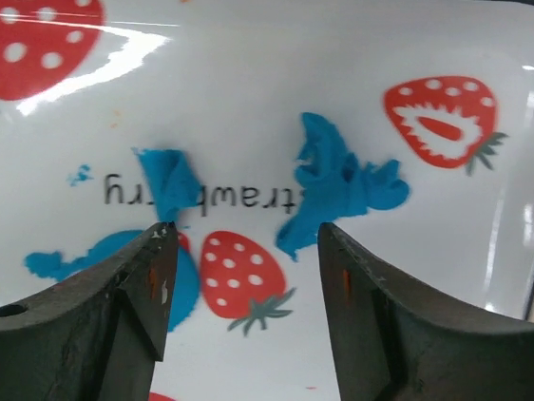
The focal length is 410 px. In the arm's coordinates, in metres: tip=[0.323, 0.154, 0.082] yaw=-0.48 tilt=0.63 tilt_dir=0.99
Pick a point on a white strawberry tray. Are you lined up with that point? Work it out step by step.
White strawberry tray: at (41, 72)
Where the gripper would land if it went straight down: (237, 186)
Offset right in the picture ≈ -0.092 m
Offset up in the picture ≈ 0.056 m
Picture right, in the arm's axes = (cos(yaw), sin(yaw)) = (cos(-0.48), sin(-0.48)) = (0.887, -0.462)
Picture up, in the arm's axes = (-sin(yaw), cos(yaw)) = (0.462, 0.887)
Move = offset right × picture right + offset up × picture up = -0.092 × (0.887, -0.462) + 0.056 × (0.462, 0.887) = (-0.056, 0.092) m
Target = tip + move = (0.323, 0.154) + (-0.056, 0.092) = (0.267, 0.246) m
Distance to move = √((-0.056)² + 0.092²) = 0.108 m
Lined up (within 0.02 m)? 0.108 ≥ 0.02, so no
